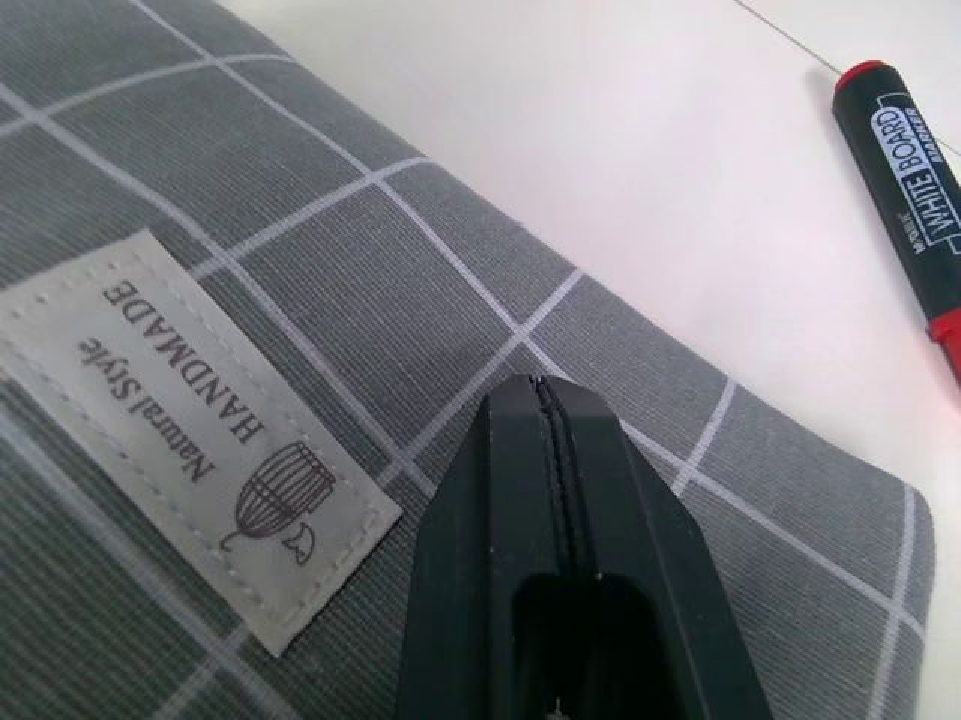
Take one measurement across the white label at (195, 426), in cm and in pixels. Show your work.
Actual size ≈ 6.2 cm
Edges: (46, 269), (343, 583)
Size in pixels = √((343 − 46)² + (583 − 269)²) = 432 px
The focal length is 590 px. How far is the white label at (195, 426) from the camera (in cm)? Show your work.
Depth = focal length × actual size ÷ size in pixels = 590 × 6.2 ÷ 432 = 8.5 cm
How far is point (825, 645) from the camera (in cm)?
9.5
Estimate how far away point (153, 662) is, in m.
0.070
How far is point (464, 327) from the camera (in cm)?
10.6
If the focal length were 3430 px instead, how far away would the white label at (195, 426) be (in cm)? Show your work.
Depth = focal length × actual size ÷ size in pixels = 3430 × 6.2 ÷ 432 = 49.2 cm
